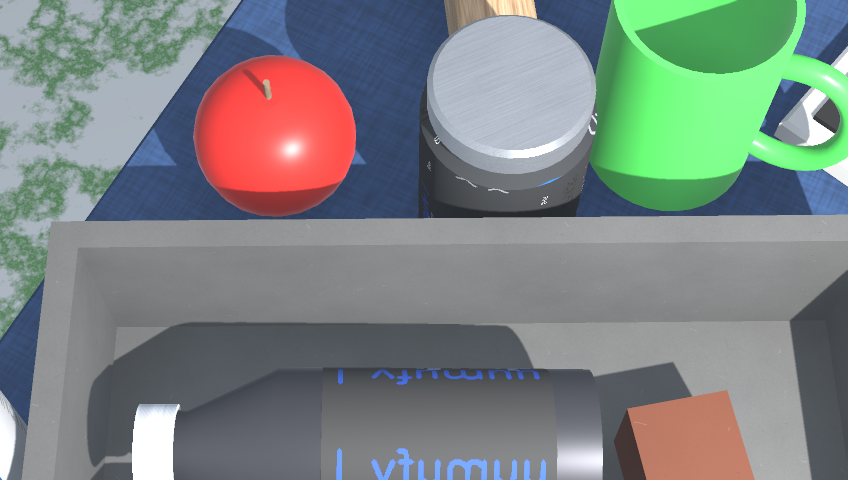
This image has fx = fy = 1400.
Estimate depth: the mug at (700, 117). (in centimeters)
51 cm
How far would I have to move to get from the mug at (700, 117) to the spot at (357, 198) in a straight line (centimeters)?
15 cm
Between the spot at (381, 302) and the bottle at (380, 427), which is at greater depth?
The spot at (381, 302)
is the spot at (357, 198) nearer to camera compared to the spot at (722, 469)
No
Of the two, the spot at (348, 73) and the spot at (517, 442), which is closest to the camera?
The spot at (517, 442)
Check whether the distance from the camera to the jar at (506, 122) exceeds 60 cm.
No
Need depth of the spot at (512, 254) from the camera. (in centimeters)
50 cm
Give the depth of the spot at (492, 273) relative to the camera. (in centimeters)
51 cm
